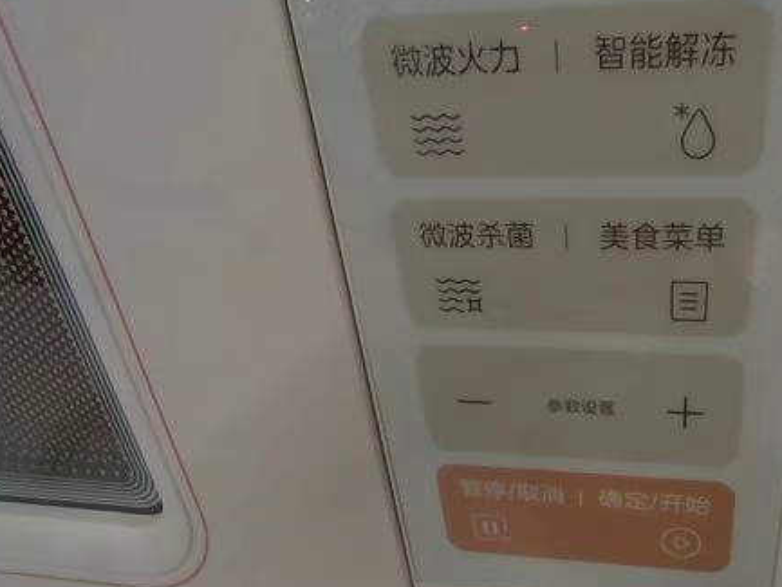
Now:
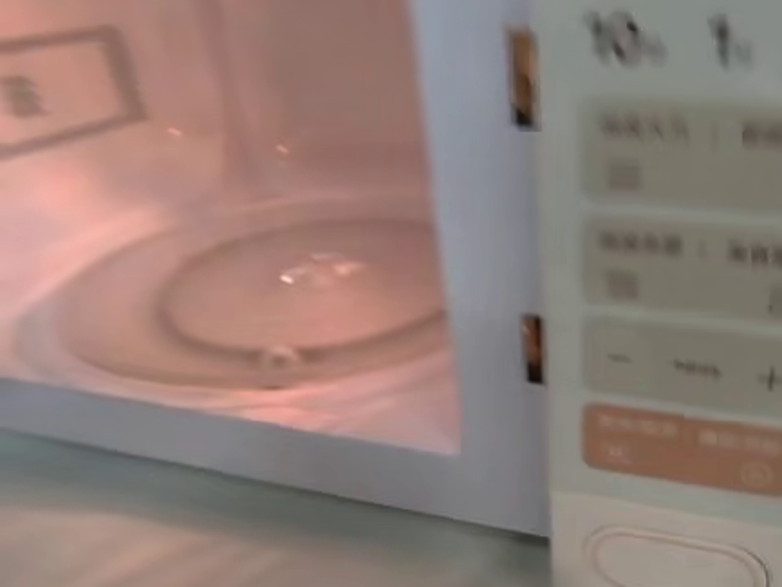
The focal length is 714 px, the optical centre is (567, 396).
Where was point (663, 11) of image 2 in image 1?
out of view
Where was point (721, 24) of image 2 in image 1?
out of view
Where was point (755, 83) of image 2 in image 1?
out of view
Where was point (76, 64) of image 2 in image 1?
out of view
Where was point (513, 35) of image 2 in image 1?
out of view
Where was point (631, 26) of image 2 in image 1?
out of view
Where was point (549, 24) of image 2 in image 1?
out of view
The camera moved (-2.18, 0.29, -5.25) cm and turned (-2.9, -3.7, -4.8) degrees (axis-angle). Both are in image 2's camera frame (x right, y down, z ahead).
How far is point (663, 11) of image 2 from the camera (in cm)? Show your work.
Same point in image 1: out of view, so can't triangulate
Estimated depth: about 14.0 cm
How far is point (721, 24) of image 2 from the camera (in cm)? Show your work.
Same point in image 1: out of view, so can't triangulate
Estimated depth: about 13.8 cm
